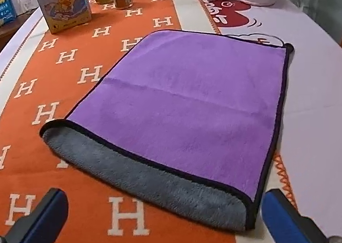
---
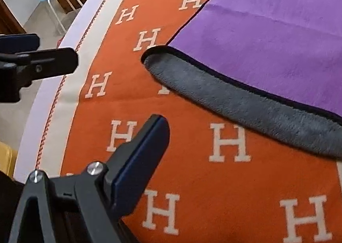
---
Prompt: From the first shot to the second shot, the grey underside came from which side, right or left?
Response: left

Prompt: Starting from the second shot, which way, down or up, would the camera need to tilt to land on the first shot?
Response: up

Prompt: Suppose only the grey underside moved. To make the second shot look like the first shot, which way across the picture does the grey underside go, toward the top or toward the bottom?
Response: toward the bottom

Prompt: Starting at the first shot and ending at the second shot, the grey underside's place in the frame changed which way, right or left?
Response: right

